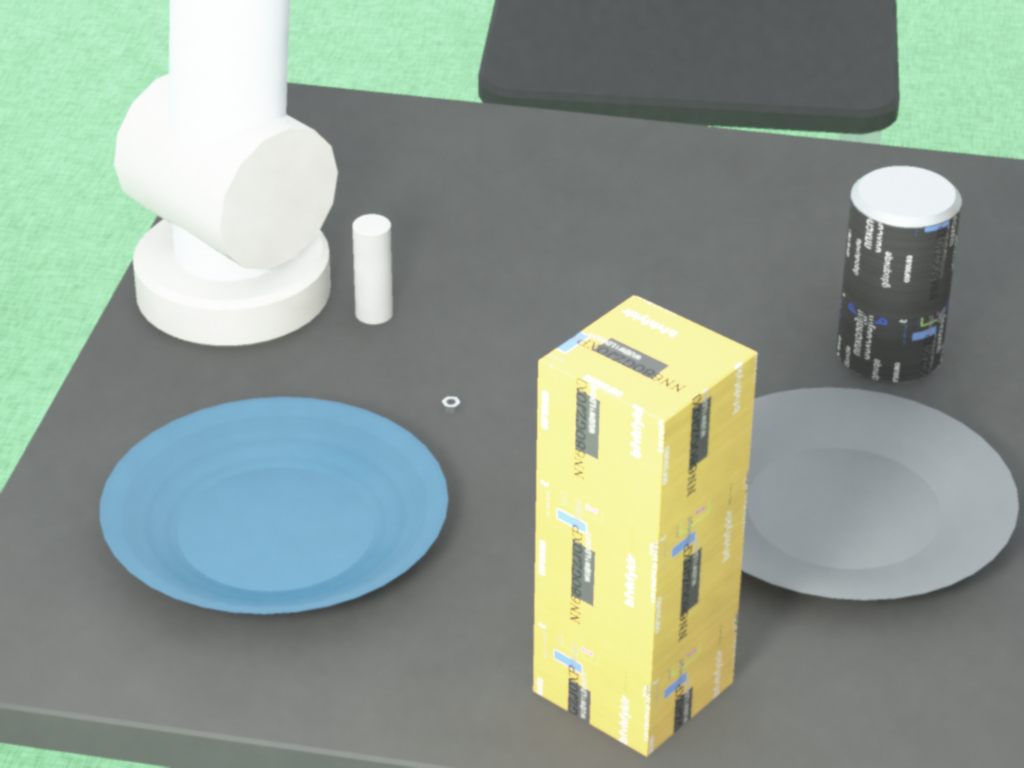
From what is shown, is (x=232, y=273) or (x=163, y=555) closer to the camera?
(x=163, y=555)

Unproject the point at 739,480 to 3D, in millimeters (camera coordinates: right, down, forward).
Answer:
(114, 49, 1348)

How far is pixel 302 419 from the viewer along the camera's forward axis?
159.3cm

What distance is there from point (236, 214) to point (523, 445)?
8.81 inches

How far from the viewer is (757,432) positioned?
1.597 meters

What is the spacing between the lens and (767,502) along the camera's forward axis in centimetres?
155.6

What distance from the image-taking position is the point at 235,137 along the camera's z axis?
5.322ft

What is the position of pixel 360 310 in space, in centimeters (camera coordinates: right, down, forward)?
(-9.6, -4.7, 170.3)

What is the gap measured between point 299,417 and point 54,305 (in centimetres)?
172.8

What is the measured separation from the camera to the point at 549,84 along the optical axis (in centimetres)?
278.5

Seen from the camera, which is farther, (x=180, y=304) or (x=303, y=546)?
(x=180, y=304)

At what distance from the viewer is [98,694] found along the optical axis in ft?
4.676

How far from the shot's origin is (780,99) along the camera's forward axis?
276.3cm

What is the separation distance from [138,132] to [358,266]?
0.160 m

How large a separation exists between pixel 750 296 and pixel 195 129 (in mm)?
376

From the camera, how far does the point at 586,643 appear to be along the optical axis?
1379 mm
